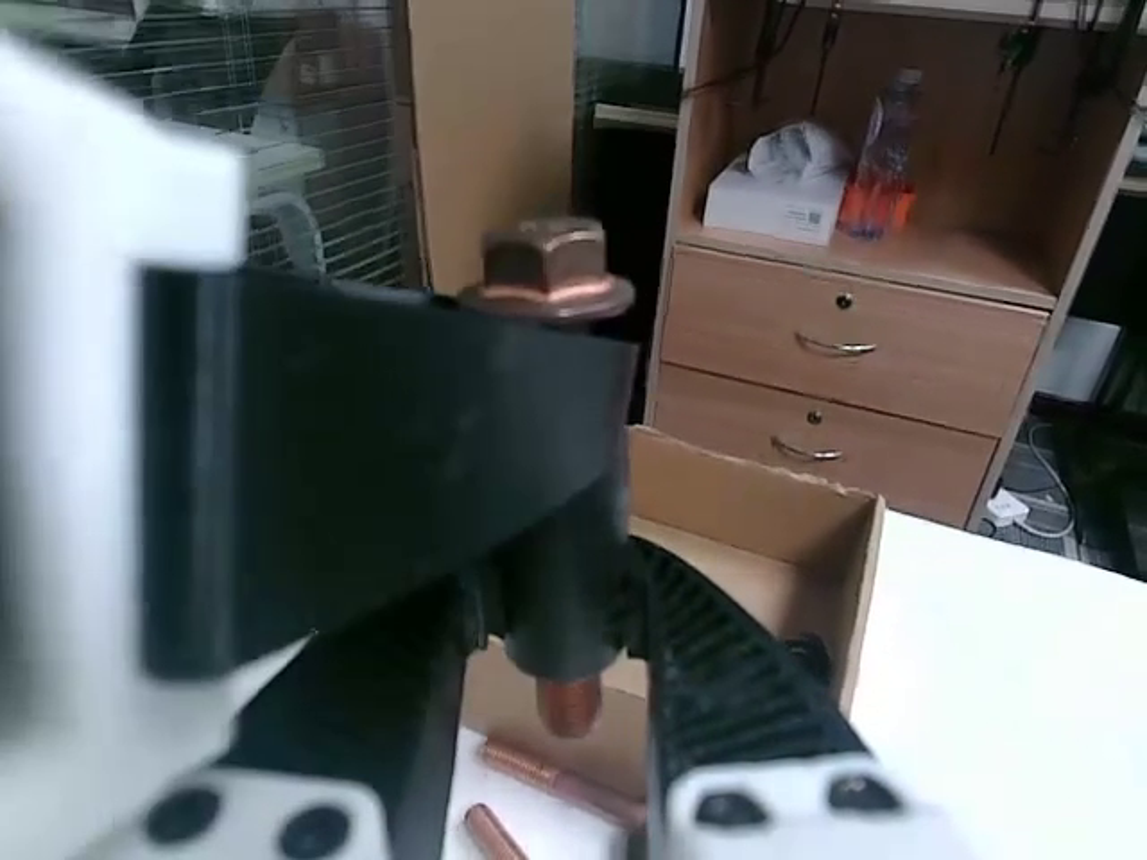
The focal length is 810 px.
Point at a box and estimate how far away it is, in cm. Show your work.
Position in the image: (785, 210)
Edges: (709, 190), (838, 210)
Size in the image = √((838 − 709)² + (210 − 190)²) = 131 px
Actual size ≈ 18.8 cm
Depth = focal length × actual size ÷ size in the image = 810 × 18.8 ÷ 131 = 116.2 cm
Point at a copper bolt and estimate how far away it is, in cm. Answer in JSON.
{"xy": [499, 756], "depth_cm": 28.9}
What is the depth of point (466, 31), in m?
1.166
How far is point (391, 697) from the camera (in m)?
0.094
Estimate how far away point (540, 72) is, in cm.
137.7
